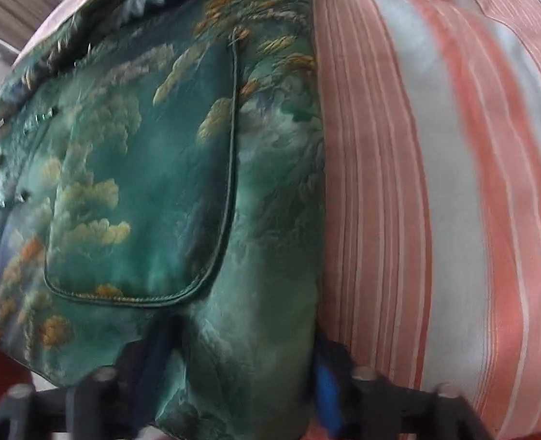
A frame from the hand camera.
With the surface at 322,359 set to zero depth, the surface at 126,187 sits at 62 mm.
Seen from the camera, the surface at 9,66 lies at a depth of 1533 mm.
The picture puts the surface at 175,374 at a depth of 103 mm.
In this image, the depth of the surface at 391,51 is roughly 158 mm.
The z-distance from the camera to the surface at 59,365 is 130 mm.
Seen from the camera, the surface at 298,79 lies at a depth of 136 mm.
